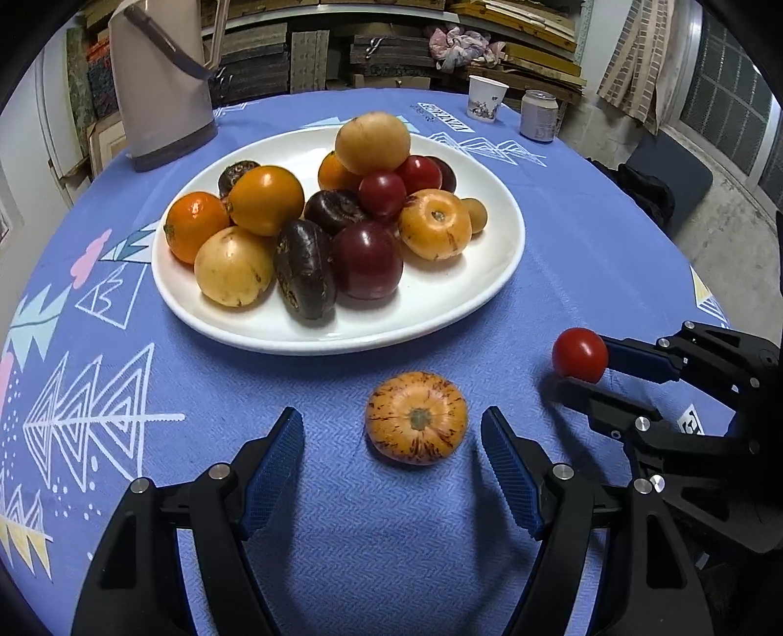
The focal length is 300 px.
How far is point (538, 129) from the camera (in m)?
0.38
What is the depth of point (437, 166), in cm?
17.9
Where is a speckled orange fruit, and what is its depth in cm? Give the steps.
Position in the image: (417, 414)
Edges: (365, 415), (467, 420)
Apparent size = √((467 − 365)² + (420 − 415)²) = 102 px
True size ≈ 3.9 cm
Distance from the camera = focal length × true size ÷ apparent size = 300 × 3.9 ÷ 102 = 11.5 cm
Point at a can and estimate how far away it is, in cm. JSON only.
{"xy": [539, 106], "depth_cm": 34.6}
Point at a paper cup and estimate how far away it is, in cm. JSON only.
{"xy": [485, 93], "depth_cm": 38.0}
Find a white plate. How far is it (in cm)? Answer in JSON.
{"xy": [439, 294], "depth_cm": 16.9}
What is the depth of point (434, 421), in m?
0.11
